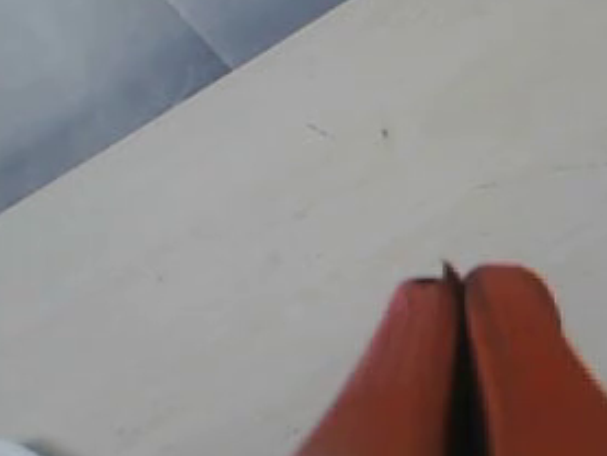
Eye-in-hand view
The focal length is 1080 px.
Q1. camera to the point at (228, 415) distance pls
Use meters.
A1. about 0.468 m

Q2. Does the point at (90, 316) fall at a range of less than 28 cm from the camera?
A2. nope

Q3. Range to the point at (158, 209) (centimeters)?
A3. about 65.0 cm

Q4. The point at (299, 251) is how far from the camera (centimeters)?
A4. about 52.3 cm

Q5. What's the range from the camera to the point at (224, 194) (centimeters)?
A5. about 61.2 cm

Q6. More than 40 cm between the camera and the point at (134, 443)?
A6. yep

